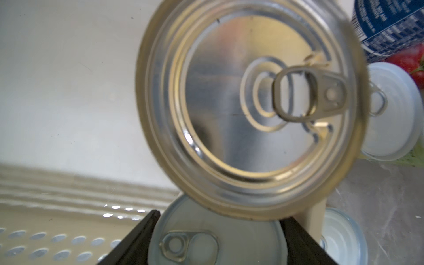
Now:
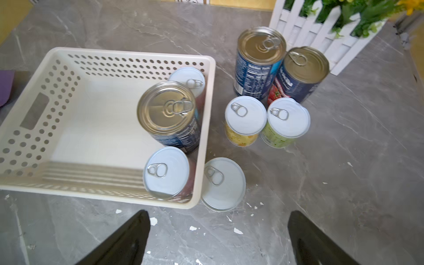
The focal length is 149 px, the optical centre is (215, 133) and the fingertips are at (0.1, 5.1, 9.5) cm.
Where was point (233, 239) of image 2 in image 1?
out of view
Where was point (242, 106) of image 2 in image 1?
[378, 88]
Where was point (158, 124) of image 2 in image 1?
[228, 160]
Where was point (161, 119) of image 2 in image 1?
[235, 137]
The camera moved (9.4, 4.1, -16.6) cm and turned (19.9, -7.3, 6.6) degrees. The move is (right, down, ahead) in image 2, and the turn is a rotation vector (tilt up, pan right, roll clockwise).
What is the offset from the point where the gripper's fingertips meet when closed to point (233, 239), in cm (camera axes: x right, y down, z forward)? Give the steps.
Same point in image 1: out of view, so can't triangulate
Estimated depth ~ 25.9 cm
Right of the camera ~ 3.2 cm
Down from the camera ~ 17.2 cm
From the fingertips = (right, down, depth) - fingertips = (3.2, 17.2, 25.9) - (0.1, 5.1, 9.5) = (3.1, 12.1, 16.4) cm
Is that point where the fingertips would close? no
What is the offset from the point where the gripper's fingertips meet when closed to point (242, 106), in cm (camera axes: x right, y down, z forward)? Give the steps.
Same point in image 1: (378, 88)
Lens distortion: small
Without the rotation = (378, 88) rotated by (-19.9, 7.3, -6.6) degrees = (408, 117)
Shift in x = 408 - 242 = 166 px
Pixels from centre = 408 - 215 = 193 px
Depth = (focal length * move right - pixels from centre * move ahead) / shift = (149 * 9.4 - 193 * (-16.6)) / 166 = (1400.6 - (-3203.8)) / 166 = 4604.4 / 166 = 27.7 cm
Right of the camera ~ 5.0 cm
Down from the camera ~ -4.7 cm
From the fingertips = (right, down, depth) - fingertips = (5.0, -4.7, 27.7) - (0.1, 5.1, 9.5) = (4.9, -9.8, 18.2) cm
Is that point where the fingertips would close? no
